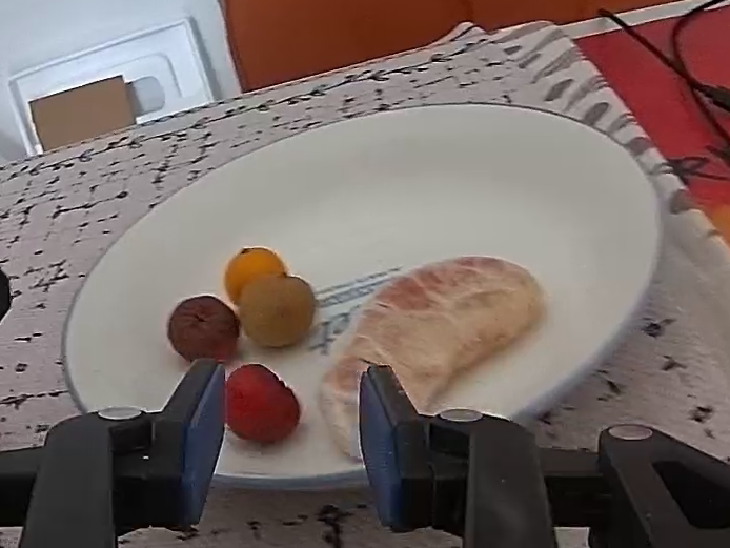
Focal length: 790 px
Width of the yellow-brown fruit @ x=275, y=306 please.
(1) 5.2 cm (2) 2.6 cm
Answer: 2
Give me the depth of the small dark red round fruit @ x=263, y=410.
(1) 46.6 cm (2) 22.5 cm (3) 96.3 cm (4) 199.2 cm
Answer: 2
